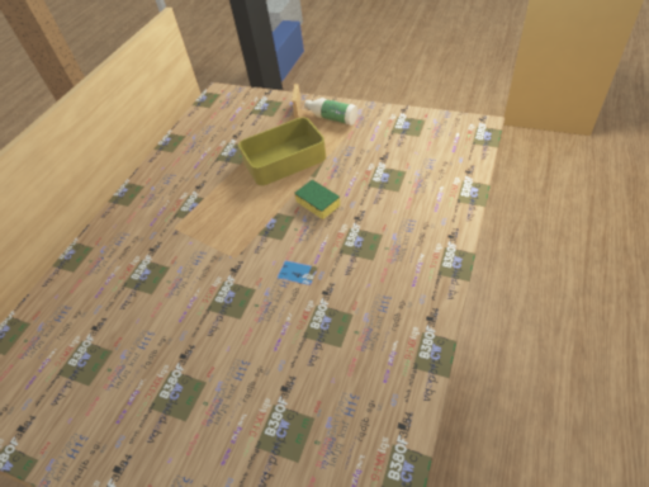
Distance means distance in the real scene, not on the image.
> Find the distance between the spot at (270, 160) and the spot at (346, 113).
27.2cm
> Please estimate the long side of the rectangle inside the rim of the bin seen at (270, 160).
21.5cm
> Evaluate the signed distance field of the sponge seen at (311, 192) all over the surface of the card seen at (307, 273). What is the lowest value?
15.0cm
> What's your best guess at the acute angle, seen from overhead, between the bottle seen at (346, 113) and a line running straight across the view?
28°
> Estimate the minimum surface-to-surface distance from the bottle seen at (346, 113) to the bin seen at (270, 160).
7.5cm
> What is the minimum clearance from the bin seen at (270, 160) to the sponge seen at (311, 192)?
8.4cm
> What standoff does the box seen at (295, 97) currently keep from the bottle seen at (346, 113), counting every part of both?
2.2cm
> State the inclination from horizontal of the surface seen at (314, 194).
0°
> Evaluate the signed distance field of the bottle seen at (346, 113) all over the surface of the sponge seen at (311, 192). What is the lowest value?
27.5cm
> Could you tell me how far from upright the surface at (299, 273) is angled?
90°
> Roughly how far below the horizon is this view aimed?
50°
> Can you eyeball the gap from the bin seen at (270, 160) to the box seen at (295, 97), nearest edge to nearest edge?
9.7cm
